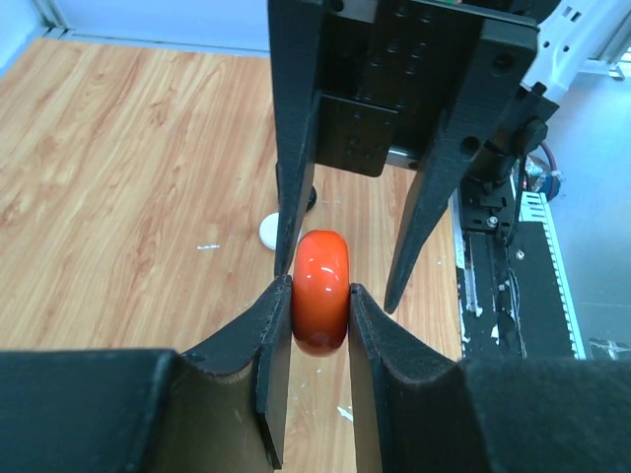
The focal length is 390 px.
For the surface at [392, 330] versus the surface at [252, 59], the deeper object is the surface at [252, 59].
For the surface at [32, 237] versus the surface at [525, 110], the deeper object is the surface at [32, 237].
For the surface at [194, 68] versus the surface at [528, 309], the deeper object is the surface at [194, 68].
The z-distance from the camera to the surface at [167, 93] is 60.3 cm.
